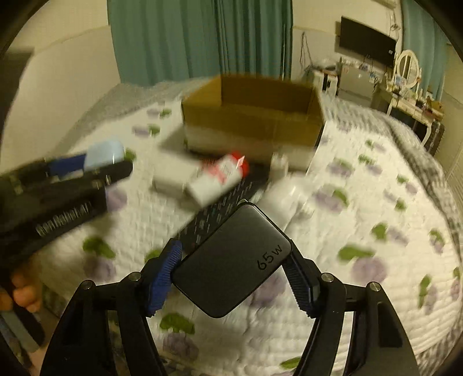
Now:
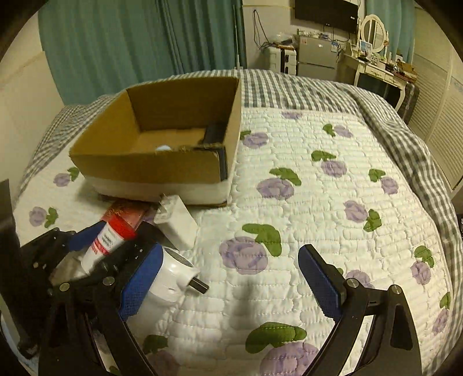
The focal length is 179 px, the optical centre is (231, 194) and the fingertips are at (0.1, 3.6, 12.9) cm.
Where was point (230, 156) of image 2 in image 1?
[320, 135]
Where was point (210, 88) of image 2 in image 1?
[292, 92]
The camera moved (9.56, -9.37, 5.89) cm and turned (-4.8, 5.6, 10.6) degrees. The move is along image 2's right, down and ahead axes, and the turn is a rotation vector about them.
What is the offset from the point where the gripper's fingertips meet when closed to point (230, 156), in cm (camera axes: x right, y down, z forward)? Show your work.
Same point in image 1: (320, 135)
Lens distortion: too large to triangulate
Depth by eye ≈ 18.8 cm
Right of the camera = (x - centre x) * depth / focal length = (230 - 231) * 18.8 / 179 = -0.1 cm
Down from the camera = (y - centre y) * depth / focal length = (156 - 194) * 18.8 / 179 = -4.0 cm
From the fingertips = (right, down, depth) - fingertips = (-0.1, -4.0, 18.8) - (0.1, 3.6, 12.9) = (-0.2, -7.6, 5.9) cm
Between the fingers? no
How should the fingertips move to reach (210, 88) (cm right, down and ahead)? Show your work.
Same point in image 1: (292, 92)
Lens distortion: too large to triangulate
Depth by eye ≈ 26.7 cm
Right of the camera ≈ -3.5 cm
Down from the camera ≈ -18.1 cm
From the fingertips = (right, down, depth) - fingertips = (-3.5, -18.1, 26.7) - (0.1, 3.6, 12.9) = (-3.6, -21.7, 13.8) cm
Between the fingers? no
